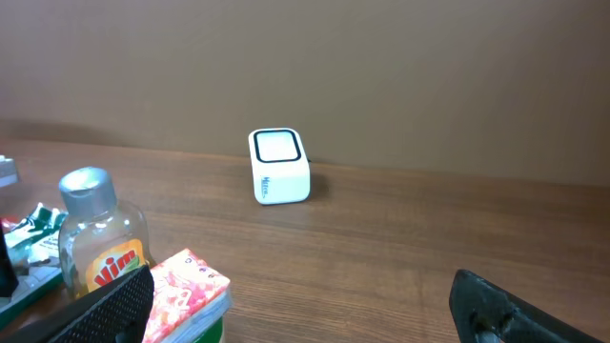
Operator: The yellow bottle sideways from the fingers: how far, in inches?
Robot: left: 5.6 inches
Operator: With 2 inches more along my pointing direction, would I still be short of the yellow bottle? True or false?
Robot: true
